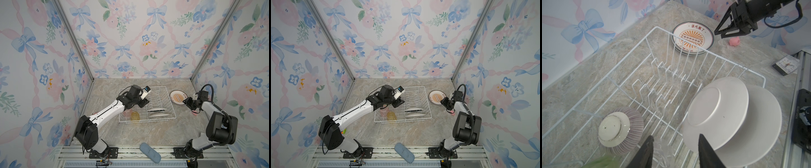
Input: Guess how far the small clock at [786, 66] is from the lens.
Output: 36.2 centimeters
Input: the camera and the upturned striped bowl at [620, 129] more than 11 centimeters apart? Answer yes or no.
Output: yes
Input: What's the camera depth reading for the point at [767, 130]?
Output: 14.0 centimeters
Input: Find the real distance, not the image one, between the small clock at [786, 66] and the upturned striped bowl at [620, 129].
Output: 59.4 centimeters
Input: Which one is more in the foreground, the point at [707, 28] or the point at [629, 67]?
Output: the point at [629, 67]
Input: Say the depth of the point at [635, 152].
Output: 25.8 centimeters
